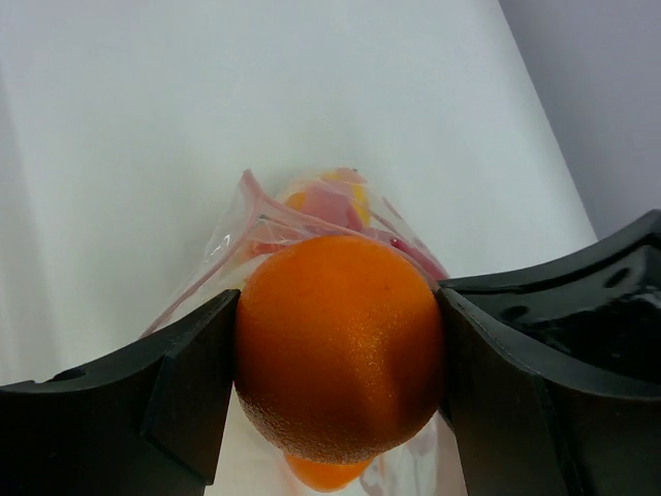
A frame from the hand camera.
Of the point at x=435, y=237 and the point at x=246, y=369, the lower depth value goes to the point at x=246, y=369.
In the comparison between the point at x=235, y=175 and the point at x=329, y=319, the closer to the camera is the point at x=329, y=319.
In this photo, of the orange at x=341, y=341 and the point at x=60, y=304, the more distant one is the point at x=60, y=304.
